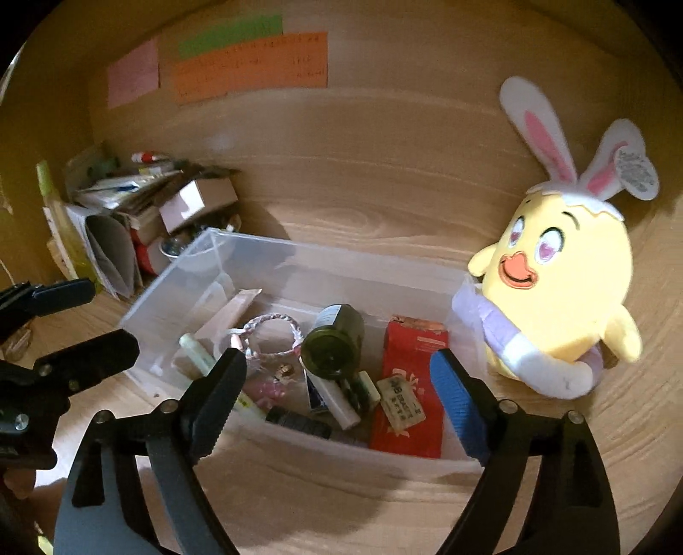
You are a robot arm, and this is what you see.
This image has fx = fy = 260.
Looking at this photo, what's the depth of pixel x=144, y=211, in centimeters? 24.5 cm
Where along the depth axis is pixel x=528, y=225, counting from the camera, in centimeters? 16.7 cm
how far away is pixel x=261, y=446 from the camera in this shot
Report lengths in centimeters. 16.7 cm
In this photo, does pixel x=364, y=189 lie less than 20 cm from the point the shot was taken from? no
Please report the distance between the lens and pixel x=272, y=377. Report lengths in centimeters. 20.8 cm
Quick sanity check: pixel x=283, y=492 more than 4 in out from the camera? yes
